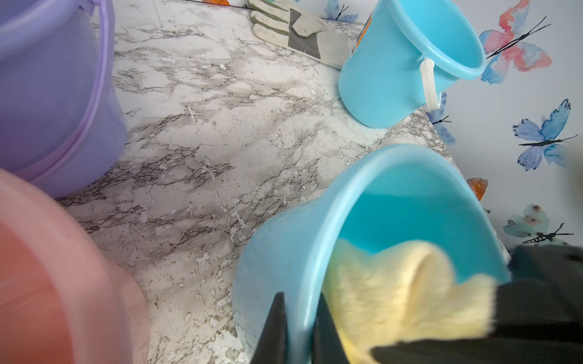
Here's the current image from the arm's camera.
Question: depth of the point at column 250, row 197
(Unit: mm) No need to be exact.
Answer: Estimated at 303 mm.

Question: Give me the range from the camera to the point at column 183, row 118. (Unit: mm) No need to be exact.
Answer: It's 306 mm away.

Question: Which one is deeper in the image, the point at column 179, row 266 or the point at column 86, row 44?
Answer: The point at column 179, row 266 is further.

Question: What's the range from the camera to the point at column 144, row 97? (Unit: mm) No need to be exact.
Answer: Looks like 296 mm.

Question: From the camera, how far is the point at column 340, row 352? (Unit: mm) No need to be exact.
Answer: Maybe 65 mm.

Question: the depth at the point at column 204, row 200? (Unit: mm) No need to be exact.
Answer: I'd say 278 mm.

